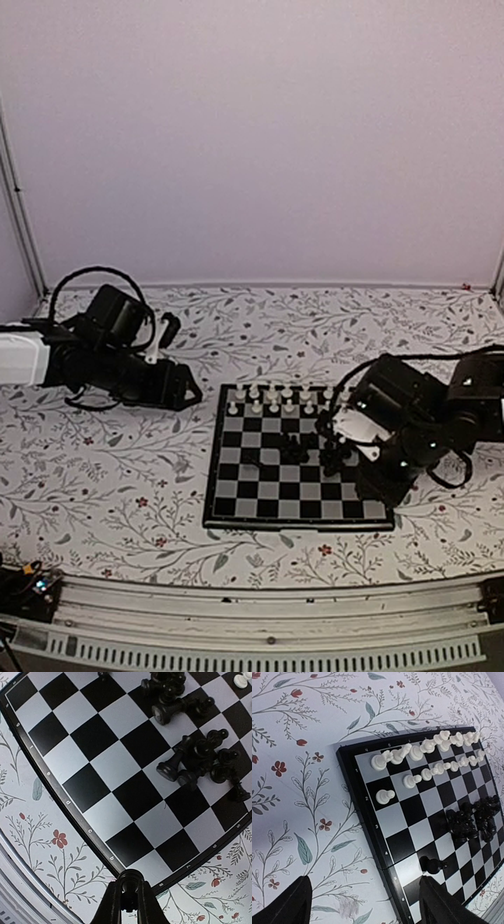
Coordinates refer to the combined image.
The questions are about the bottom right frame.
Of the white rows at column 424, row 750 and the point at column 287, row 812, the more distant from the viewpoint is the white rows at column 424, row 750.
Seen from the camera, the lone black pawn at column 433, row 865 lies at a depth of 19.8 centimetres.
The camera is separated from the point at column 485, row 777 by 28.9 centimetres.
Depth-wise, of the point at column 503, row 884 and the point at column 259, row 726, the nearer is the point at column 259, row 726.
